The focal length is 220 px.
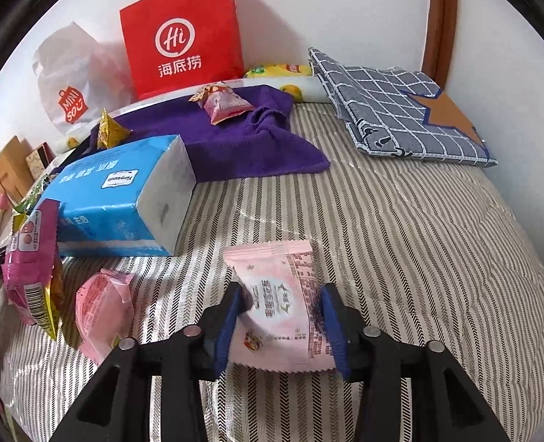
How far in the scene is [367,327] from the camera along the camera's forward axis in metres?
0.07

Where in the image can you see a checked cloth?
(394, 106)

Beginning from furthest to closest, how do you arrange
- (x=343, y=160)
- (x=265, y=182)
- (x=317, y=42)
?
(x=317, y=42)
(x=343, y=160)
(x=265, y=182)

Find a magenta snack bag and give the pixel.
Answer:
[32,264]

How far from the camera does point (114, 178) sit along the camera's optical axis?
12.0cm

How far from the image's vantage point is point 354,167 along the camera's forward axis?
20.7 centimetres

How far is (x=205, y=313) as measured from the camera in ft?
0.29

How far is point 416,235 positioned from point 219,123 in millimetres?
271

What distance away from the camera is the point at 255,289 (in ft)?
0.33

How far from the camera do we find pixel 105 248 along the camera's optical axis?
0.14 m

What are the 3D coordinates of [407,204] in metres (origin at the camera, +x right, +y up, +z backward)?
(0.119, 0.015, -0.171)

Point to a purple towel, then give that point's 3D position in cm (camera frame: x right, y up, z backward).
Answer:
(240, 144), at (-2.7, 6.5, -18.1)

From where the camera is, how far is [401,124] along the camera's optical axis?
230mm

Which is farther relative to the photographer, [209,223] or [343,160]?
[343,160]

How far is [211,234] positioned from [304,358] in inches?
4.13

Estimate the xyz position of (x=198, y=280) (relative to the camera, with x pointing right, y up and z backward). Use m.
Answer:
(-0.047, -0.037, -0.133)

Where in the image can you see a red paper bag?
[183,38]

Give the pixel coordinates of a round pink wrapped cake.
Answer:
[100, 311]

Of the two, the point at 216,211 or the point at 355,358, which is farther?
the point at 216,211

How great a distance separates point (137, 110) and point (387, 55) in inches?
22.13

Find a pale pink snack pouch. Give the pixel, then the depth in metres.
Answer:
[281, 308], 0.096 metres

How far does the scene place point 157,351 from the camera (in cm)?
6.5

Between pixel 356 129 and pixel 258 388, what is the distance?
26.6cm
